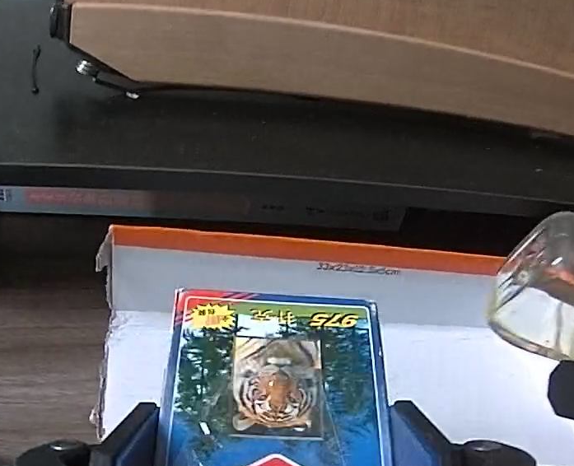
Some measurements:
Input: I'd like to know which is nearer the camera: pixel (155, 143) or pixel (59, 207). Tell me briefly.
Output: pixel (155, 143)
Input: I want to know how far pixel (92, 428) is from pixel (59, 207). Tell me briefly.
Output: Straight line: 12.9 centimeters.
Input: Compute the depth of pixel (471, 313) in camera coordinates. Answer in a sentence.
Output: Pixel (471, 313) sits about 29.6 centimeters away.
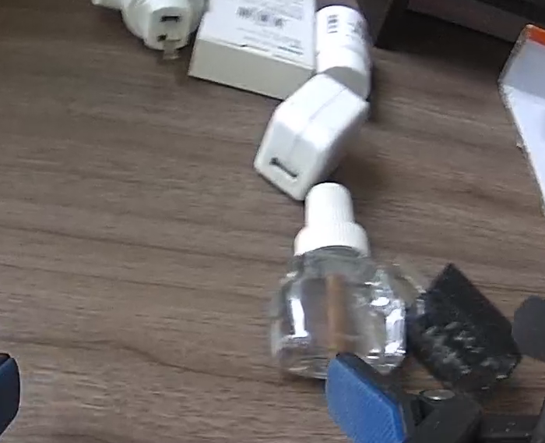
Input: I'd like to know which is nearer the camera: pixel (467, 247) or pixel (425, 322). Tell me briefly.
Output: pixel (425, 322)
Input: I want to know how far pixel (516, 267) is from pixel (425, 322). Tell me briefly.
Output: Straight line: 9.3 centimeters.
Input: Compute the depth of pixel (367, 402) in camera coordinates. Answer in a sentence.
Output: Pixel (367, 402) sits about 11.7 centimeters away.
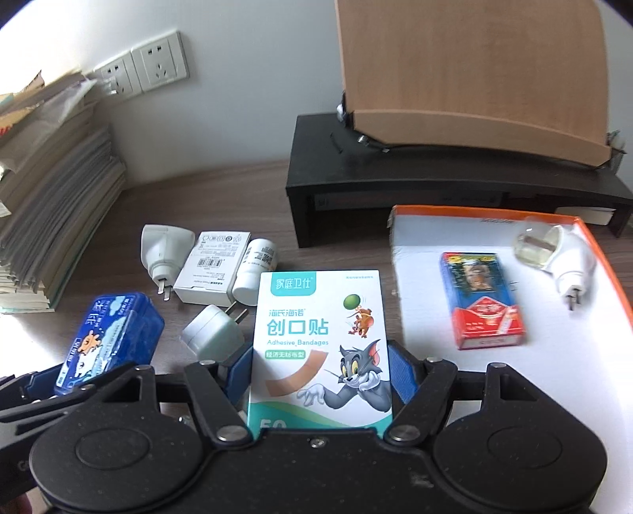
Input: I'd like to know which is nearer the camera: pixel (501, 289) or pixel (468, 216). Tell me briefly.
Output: pixel (501, 289)
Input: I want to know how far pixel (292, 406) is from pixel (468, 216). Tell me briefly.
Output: Straight line: 23.3 centimeters.
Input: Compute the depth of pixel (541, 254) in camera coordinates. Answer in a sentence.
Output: Pixel (541, 254) sits about 23.2 centimeters away.
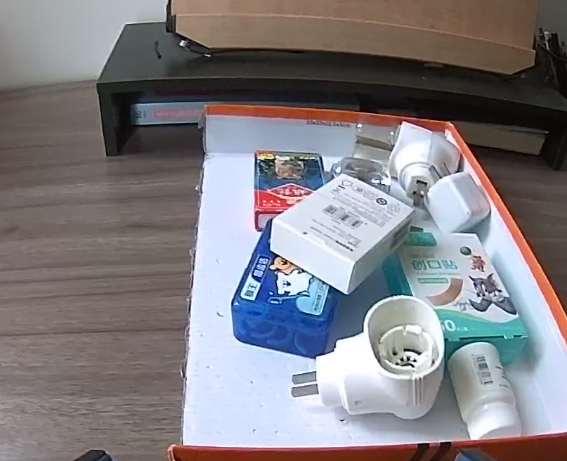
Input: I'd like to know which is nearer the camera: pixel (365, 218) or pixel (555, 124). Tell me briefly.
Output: pixel (365, 218)
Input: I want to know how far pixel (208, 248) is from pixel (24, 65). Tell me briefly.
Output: Straight line: 43.3 centimeters.
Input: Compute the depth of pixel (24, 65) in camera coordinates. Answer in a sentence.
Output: Pixel (24, 65) sits about 60.1 centimeters away.
